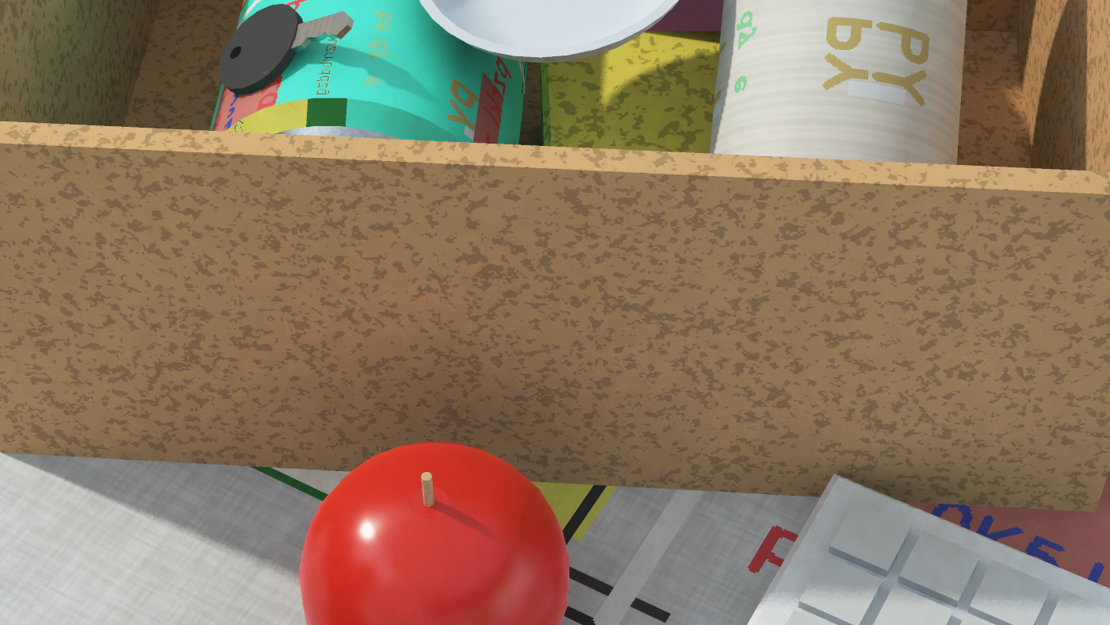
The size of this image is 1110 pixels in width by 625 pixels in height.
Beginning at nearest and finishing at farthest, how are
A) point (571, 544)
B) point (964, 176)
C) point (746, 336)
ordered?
point (964, 176) → point (746, 336) → point (571, 544)

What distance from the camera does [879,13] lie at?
1.737 ft

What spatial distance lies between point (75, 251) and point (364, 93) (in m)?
0.085

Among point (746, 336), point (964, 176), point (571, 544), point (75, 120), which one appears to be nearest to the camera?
point (964, 176)

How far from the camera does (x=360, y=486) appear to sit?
49.0 cm

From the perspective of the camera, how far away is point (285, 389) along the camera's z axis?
1.768 ft

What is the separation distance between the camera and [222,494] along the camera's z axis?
55.9cm

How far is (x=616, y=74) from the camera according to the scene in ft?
1.985

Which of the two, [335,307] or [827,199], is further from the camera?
[335,307]

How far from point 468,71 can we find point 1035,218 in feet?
0.542

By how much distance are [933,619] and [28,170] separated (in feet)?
0.807

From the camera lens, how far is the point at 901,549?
52.9 centimetres

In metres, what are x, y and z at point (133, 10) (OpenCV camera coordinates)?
(-0.135, -0.097, 0.657)

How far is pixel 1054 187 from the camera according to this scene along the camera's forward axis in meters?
0.466

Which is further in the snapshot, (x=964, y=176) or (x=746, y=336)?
(x=746, y=336)

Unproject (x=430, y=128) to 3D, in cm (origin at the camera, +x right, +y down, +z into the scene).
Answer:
(-3.3, -4.8, 53.7)

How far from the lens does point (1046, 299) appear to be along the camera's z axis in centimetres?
49.2

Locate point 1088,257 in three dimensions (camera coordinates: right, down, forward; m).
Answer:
(0.125, -0.013, 0.480)

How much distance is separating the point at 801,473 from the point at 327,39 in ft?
0.564

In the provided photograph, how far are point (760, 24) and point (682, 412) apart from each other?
10.4 cm

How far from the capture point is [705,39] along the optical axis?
615mm

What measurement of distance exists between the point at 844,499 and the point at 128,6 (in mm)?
280

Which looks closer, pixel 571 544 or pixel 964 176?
pixel 964 176
